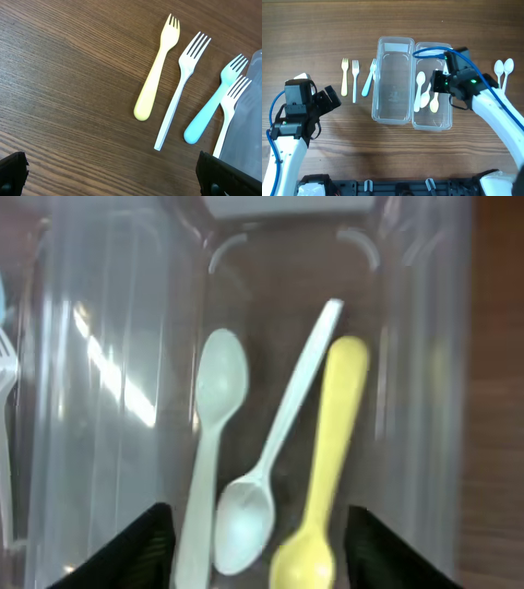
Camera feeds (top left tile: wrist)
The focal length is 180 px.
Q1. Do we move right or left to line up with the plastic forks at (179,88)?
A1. Right

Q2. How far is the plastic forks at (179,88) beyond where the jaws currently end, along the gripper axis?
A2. 156 mm

